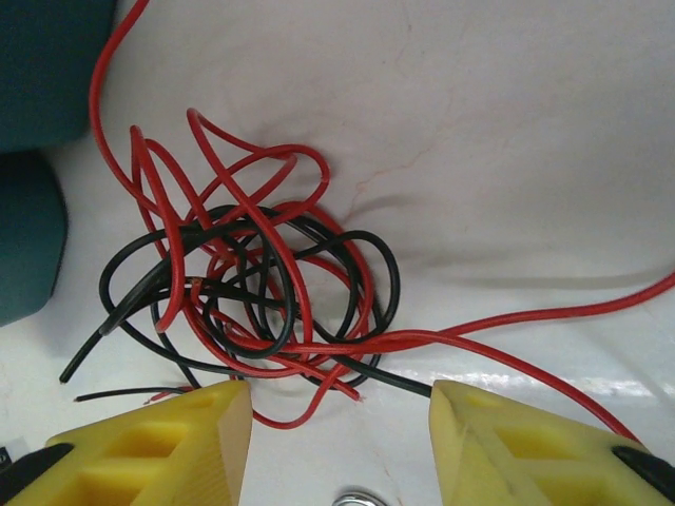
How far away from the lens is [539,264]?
0.424 ft

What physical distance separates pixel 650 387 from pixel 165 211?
0.490ft

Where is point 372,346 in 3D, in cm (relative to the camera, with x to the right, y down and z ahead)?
(1.2, 3.1, 13.6)

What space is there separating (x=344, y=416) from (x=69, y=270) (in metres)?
0.237

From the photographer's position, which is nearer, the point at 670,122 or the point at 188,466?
the point at 188,466

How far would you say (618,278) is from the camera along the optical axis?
0.119 m

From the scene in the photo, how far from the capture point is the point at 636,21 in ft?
0.335

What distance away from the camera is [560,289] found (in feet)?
0.419

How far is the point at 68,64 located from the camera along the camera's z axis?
0.197 m

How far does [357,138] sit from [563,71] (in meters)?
0.068

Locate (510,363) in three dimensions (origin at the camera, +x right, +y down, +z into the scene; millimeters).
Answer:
(55, 35, 130)

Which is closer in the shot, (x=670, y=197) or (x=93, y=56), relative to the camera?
(x=670, y=197)

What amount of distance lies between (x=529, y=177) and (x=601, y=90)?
1.12 inches

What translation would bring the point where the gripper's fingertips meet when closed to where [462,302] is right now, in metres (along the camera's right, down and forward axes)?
(0.044, -0.016, 0.053)

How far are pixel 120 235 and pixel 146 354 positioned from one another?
3.21 inches

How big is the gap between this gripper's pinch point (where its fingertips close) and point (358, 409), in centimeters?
10.0

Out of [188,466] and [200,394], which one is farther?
[200,394]

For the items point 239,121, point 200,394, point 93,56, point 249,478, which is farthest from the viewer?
point 249,478

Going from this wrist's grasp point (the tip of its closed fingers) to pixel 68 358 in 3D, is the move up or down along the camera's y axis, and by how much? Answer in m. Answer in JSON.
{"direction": "down", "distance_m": 0.056}

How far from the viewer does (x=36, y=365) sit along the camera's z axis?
393mm

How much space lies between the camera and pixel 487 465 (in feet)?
0.199

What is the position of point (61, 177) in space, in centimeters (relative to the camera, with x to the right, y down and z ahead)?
(-18.2, -5.0, 27.3)

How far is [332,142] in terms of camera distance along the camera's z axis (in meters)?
0.157

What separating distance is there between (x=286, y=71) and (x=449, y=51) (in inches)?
2.52

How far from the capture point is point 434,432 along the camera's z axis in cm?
9.2

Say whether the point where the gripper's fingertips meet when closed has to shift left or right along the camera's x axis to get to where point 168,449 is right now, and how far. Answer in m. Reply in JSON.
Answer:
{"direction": "left", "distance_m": 0.031}

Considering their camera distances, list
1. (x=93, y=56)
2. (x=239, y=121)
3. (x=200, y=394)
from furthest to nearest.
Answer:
(x=93, y=56) > (x=239, y=121) > (x=200, y=394)
